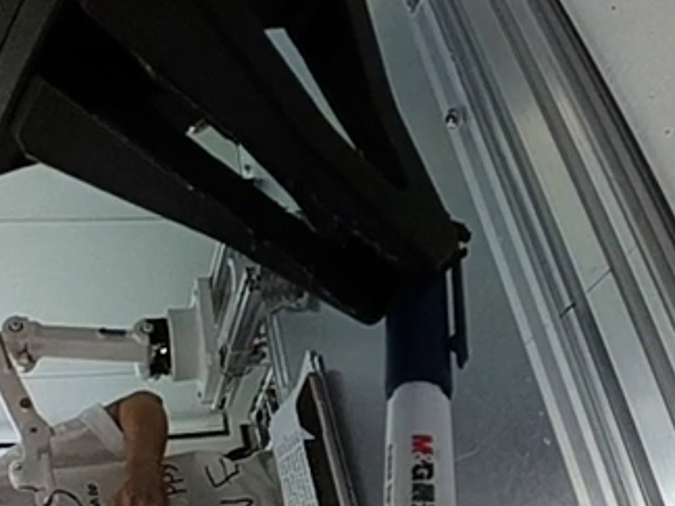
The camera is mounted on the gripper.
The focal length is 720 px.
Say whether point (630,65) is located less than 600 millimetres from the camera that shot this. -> Yes.
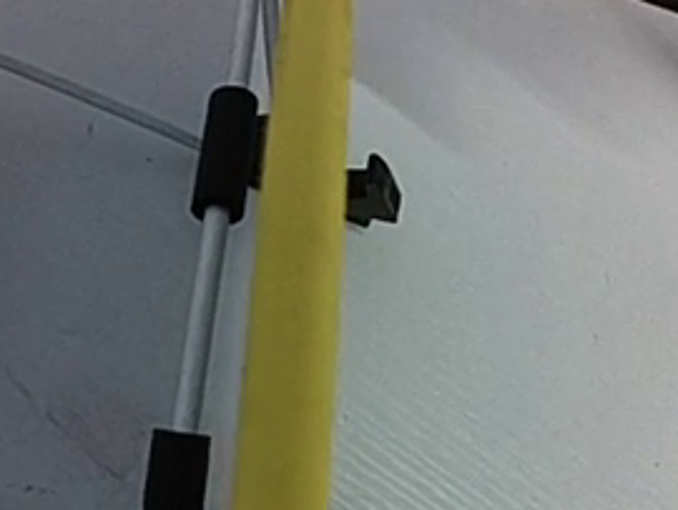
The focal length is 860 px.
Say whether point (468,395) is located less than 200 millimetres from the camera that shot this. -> No.
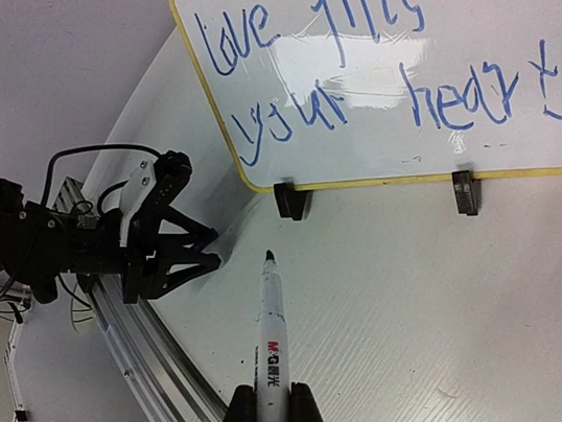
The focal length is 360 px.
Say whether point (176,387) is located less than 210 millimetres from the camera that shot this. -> No.
